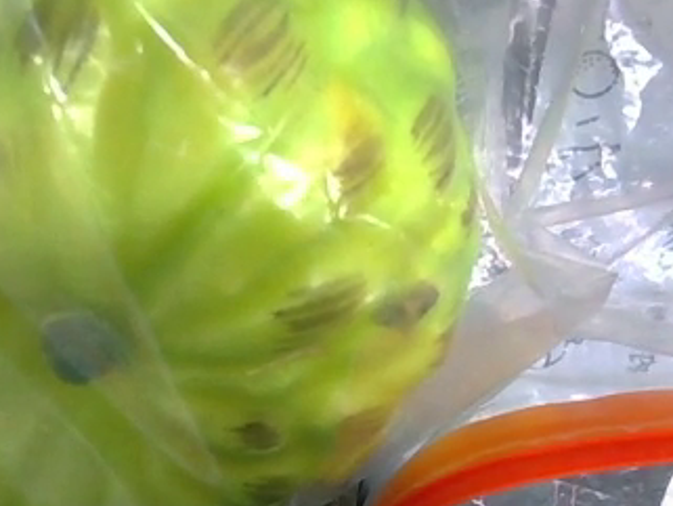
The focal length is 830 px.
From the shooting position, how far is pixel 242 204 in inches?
3.87

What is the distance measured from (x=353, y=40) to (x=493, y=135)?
0.204ft

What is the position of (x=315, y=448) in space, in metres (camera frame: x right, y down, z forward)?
(-0.003, 0.026, 0.108)

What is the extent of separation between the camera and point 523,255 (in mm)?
164

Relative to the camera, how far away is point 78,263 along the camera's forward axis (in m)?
0.101

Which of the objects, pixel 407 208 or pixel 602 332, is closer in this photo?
pixel 407 208

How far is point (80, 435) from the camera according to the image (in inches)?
4.28

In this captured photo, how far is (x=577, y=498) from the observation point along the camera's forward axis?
0.174 meters

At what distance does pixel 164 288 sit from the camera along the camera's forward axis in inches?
3.99

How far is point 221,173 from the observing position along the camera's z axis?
0.322 feet

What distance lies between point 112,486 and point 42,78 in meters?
0.052

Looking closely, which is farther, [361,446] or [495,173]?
[495,173]

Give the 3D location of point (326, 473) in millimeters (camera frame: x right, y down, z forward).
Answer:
(-1, 30, 109)

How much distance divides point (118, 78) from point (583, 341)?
0.107m

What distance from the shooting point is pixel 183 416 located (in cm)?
10.5

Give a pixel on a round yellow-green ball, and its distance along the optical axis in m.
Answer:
[116, 198], 0.099 m

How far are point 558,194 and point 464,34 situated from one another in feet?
0.119

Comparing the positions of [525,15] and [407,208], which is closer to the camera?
[407,208]
